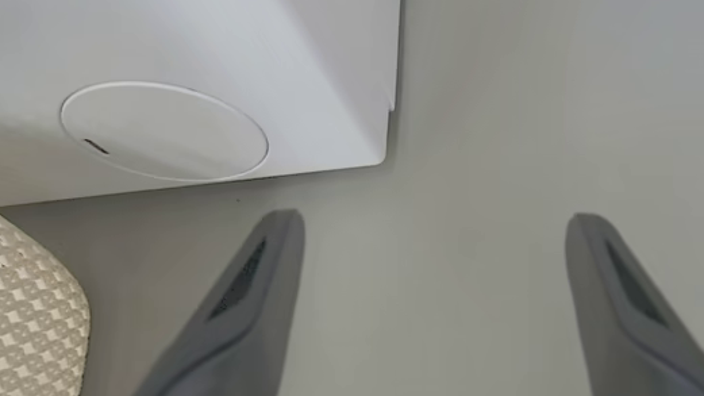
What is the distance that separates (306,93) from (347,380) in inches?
5.91

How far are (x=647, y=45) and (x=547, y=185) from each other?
108 millimetres

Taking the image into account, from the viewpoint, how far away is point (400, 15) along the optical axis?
1.479 feet

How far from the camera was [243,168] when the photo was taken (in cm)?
39.7

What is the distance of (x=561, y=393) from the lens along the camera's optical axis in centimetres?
31.5

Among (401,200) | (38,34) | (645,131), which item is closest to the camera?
(38,34)

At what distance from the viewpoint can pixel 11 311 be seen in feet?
1.163

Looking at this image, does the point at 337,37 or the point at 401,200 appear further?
the point at 401,200

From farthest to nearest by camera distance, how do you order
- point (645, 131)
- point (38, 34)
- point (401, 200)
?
point (401, 200) → point (645, 131) → point (38, 34)

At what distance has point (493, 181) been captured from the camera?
373 millimetres

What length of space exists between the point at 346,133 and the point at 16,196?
0.791 ft

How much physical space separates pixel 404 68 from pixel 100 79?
7.55 inches

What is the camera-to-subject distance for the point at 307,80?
12.30 inches

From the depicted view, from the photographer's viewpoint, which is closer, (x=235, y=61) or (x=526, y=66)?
(x=235, y=61)

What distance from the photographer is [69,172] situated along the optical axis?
414mm

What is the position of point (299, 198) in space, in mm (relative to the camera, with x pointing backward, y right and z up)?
(-418, -32, 1)

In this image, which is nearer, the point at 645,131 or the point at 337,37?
the point at 337,37

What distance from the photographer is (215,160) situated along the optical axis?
0.390 m

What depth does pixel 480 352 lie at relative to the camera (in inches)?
13.28

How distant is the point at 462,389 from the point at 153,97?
209 millimetres

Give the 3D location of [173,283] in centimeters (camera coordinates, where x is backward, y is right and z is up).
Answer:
(-42.3, -10.7, -5.1)

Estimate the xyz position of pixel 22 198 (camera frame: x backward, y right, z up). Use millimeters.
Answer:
(-459, -217, 1)

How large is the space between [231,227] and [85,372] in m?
0.119
